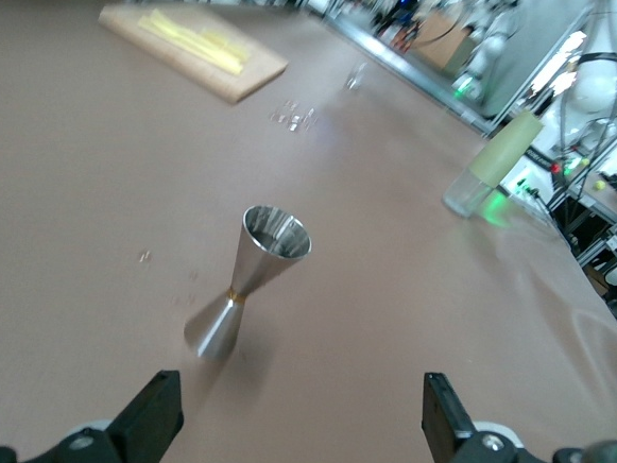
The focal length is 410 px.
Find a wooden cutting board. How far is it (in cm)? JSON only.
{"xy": [266, 65], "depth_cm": 85.0}
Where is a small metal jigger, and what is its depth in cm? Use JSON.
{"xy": [275, 240], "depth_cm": 28.3}
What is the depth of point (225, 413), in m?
0.275
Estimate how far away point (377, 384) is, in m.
0.370
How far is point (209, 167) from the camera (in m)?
0.488
